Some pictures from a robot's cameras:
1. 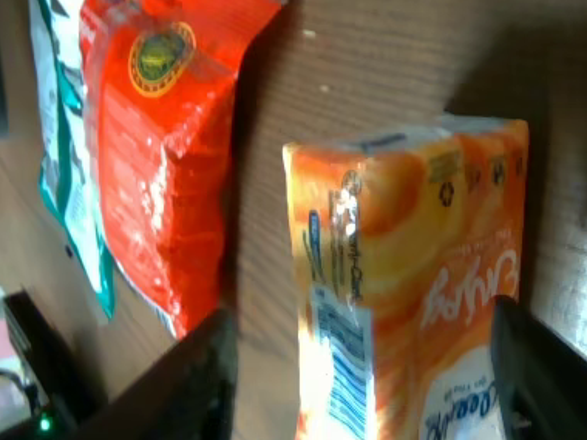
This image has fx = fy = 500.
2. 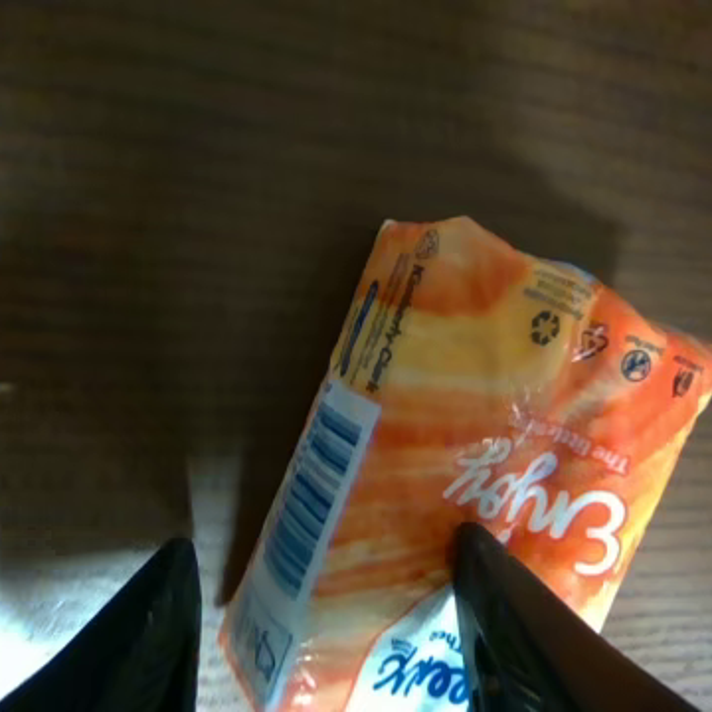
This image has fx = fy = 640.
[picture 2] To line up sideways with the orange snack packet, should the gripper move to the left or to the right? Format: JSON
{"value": "right"}
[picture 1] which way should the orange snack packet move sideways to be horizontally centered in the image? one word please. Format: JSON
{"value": "left"}
